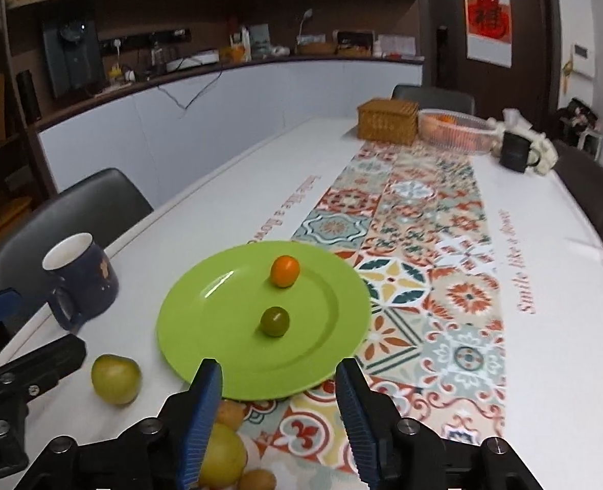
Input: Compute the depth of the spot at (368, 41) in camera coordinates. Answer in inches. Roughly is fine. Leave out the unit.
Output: 67
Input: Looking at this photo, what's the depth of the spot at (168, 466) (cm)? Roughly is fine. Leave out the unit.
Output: 6
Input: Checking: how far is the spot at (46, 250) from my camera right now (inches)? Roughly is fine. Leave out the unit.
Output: 16
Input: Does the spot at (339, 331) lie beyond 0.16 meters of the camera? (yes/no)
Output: yes
